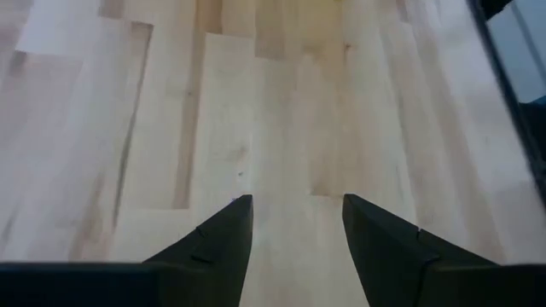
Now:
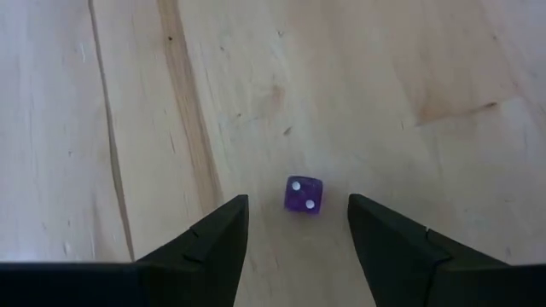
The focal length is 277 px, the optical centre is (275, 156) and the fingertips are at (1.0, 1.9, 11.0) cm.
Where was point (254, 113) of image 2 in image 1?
[225, 156]
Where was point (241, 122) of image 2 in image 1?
[216, 158]
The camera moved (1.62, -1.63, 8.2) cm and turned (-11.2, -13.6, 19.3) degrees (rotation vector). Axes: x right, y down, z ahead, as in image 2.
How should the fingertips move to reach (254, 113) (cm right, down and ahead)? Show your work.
Match in image 1: (225, 156)
Lens distortion: small
With the camera's turn undone = (225, 156) rotated by (11.2, 13.6, -19.3) degrees = (284, 108)
Disparity in x = 284 - 254 = 30 px
Pixels from centre = 284 - 275 = 9 px
Depth = (focal length * move right - pixels from centre * move ahead) / disparity = (277 * 1.62 - 9 * 8.2) / 30 = (448.74 - 73.8) / 30 = 374.94 / 30 = 12.5 cm
Right of the camera = (x - centre x) * depth / focal length = (254 - 275) * 12.5 / 277 = -0.9 cm
Down from the camera = (y - centre y) * depth / focal length = (113 - 156) * 12.5 / 277 = -1.9 cm
Offset = (right, down, depth) - fingertips = (-0.9, -1.9, 12.5) - (1.0, 1.9, 11.0) = (-1.9, -3.8, 1.5) cm
Would closing now pinch that exact spot? no
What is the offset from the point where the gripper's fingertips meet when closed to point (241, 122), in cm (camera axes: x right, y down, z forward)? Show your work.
Match in image 1: (216, 158)
Lens distortion: small
With the camera's turn undone = (216, 158) rotated by (11.2, 13.6, -19.3) degrees = (276, 113)
Disparity in x = 276 - 241 = 35 px
Pixels from centre = 276 - 275 = 1 px
Depth = (focal length * move right - pixels from centre * move ahead) / disparity = (277 * 1.62 - 1 * 8.2) / 35 = (448.74 - 8.2) / 35 = 440.54 / 35 = 12.6 cm
Right of the camera = (x - centre x) * depth / focal length = (241 - 275) * 12.6 / 277 = -1.5 cm
Down from the camera = (y - centre y) * depth / focal length = (122 - 156) * 12.6 / 277 = -1.5 cm
Offset = (right, down, depth) - fingertips = (-1.5, -1.5, 12.6) - (1.0, 1.9, 11.0) = (-2.5, -3.4, 1.6) cm
Would closing now pinch that exact spot? no
